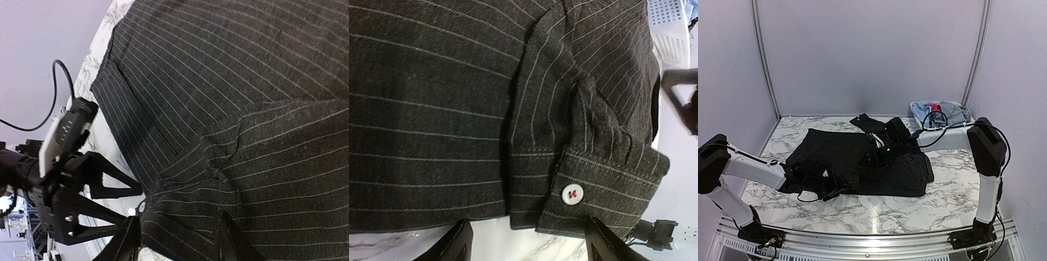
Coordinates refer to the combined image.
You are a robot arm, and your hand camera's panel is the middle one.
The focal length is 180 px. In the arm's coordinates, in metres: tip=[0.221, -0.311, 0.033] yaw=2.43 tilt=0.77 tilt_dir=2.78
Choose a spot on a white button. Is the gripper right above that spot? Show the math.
White button: pixel (572, 194)
Where the gripper would land: (515, 220)
Gap right in the picture ≈ 0.024 m
Gap up in the picture ≈ 0.017 m
Picture right, in the arm's axes = (cos(yaw), sin(yaw)) = (cos(2.43), sin(2.43)) = (-0.757, 0.653)
Picture up, in the arm's axes = (-sin(yaw), cos(yaw)) = (-0.653, -0.757)
Move = gap right × picture right + gap up × picture up = 0.024 × (-0.757, 0.653) + 0.017 × (-0.653, -0.757) = (-0.029, 0.003) m
Goal = tip + move = (0.221, -0.311) + (-0.029, 0.003) = (0.192, -0.308) m
Distance to move = √((-0.029)² + 0.003²) = 0.029 m
Lined up (within 0.02 m)? 0.029 ≥ 0.02, so no
